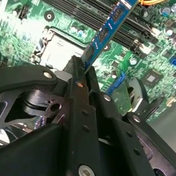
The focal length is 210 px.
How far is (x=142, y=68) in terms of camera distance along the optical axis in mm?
270

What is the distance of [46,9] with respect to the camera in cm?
23.4

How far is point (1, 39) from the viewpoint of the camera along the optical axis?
253mm

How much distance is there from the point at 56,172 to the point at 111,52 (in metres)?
0.21

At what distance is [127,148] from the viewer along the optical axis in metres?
0.09

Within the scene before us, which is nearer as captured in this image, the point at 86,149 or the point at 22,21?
the point at 86,149

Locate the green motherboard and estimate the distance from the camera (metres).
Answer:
[60, 25], 0.243 metres

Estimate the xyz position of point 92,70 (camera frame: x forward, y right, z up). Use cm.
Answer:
(16.0, 0.3, 1.3)

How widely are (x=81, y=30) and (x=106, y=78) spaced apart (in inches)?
2.79

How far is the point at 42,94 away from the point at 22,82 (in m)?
0.02

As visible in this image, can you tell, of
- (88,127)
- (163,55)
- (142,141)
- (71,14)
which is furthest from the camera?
(163,55)

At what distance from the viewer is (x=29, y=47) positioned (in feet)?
0.85

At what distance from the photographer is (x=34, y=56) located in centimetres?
26.1

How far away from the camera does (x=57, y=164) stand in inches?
2.83

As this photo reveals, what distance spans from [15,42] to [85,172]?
22.4 centimetres

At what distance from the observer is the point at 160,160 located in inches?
4.17

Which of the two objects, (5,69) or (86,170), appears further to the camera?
(5,69)

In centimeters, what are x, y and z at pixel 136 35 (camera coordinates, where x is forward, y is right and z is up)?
(24.4, 5.4, 5.9)
